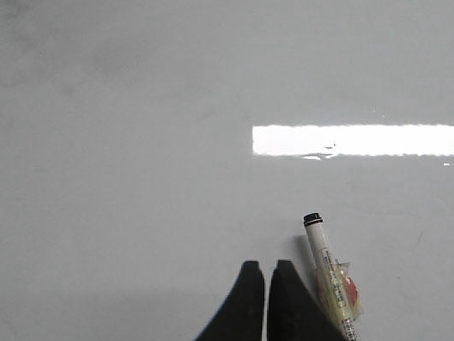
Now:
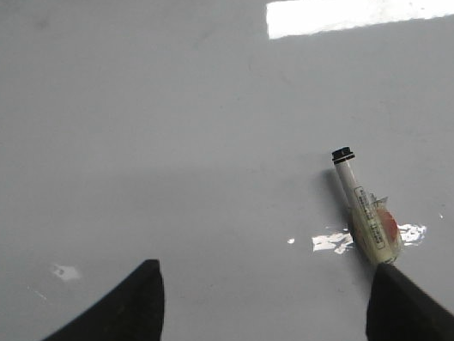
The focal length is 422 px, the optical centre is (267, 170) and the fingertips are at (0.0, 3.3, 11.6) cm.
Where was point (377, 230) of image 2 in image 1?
[339, 289]
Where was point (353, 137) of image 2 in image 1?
[322, 208]
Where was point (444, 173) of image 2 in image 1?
[399, 248]
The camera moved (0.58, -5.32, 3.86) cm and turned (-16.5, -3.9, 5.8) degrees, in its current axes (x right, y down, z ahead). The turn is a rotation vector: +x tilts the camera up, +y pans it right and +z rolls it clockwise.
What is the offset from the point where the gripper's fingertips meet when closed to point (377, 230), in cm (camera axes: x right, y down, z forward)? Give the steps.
Match in image 1: (339, 289)
Lens distortion: small
With the camera's turn undone = (339, 289) rotated by (16.5, 3.9, -5.8) degrees = (371, 156)
Shift in y = 156 - 230 = -74 px
Pixels from centre = 156 - 170 = -14 px
Depth = (focal length * move down - pixels from centre * move ahead) / shift = (422 * (-5.32) - (-14) * 3.86) / (-74) = (-2245.04 - (-54.04)) / (-74) = -2191 / (-74) = 29.6 cm
Right of the camera = (x - centre x) * depth / focal length = (377 - 267) * 29.6 / 422 = 7.7 cm
Down from the camera = (y - centre y) * depth / focal length = (230 - 170) * 29.6 / 422 = 4.2 cm
Offset = (right, down, depth) - fingertips = (7.7, 4.2, 29.6) - (0.0, 3.3, 11.6) = (7.7, 0.9, 18.0) cm
Between the fingers? no
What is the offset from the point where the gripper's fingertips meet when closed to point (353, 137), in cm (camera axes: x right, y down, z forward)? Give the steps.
Match in image 1: (322, 208)
Lens distortion: small
With the camera's turn undone = (322, 208) rotated by (16.5, 3.9, -5.8) degrees = (350, 78)
Shift in y = 78 - 137 = -59 px
Pixels from centre = 78 - 170 = -92 px
Depth = (focal length * move down - pixels from centre * move ahead) / shift = (422 * (-5.32) - (-92) * 3.86) / (-59) = (-2245.04 - (-355.12)) / (-59) = -1889.92 / (-59) = 32.0 cm
Right of the camera = (x - centre x) * depth / focal length = (353 - 267) * 32.0 / 422 = 6.5 cm
Down from the camera = (y - centre y) * depth / focal length = (137 - 170) * 32.0 / 422 = -2.5 cm
Offset = (right, down, depth) - fingertips = (6.5, -2.5, 32.0) - (0.0, 3.3, 11.6) = (6.5, -5.8, 20.4) cm
Between the fingers? no
